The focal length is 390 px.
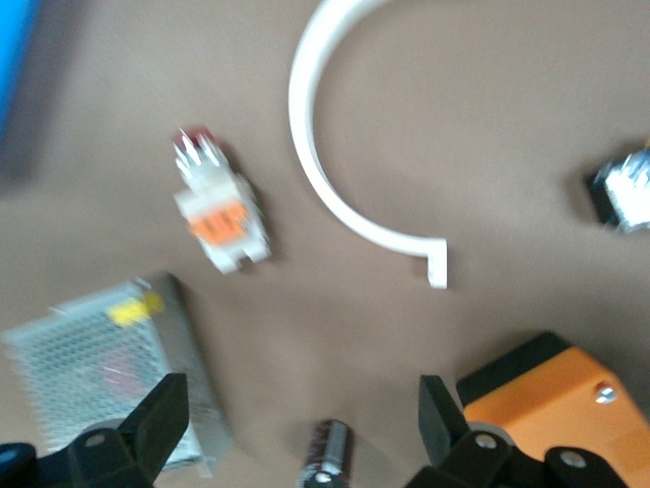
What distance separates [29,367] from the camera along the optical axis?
0.806 feet

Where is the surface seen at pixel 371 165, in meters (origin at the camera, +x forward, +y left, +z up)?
(0.241, -0.026, 0.051)

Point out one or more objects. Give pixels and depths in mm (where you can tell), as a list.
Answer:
- mesh-covered power supply [103, 371]
- capacitor [330, 456]: 231 mm
- orange box [555, 408]: 191 mm

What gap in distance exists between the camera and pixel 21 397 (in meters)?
0.30

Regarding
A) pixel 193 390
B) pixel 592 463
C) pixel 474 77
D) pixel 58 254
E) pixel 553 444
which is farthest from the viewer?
pixel 58 254

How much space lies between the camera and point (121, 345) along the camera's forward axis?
0.23 meters

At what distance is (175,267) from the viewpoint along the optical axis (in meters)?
0.27

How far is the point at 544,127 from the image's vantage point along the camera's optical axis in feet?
0.74

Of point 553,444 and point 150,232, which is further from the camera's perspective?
point 150,232

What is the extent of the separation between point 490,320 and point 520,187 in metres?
0.08

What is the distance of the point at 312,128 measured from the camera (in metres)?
0.24

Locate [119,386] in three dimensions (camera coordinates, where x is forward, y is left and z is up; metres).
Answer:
(0.238, 0.127, -0.084)

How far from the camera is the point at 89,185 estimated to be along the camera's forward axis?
26.8 cm

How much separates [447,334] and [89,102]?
0.28 m

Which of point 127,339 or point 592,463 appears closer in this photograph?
point 592,463

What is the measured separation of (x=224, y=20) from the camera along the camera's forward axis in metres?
0.24

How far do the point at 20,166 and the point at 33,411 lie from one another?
18.3cm

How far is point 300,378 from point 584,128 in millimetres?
231
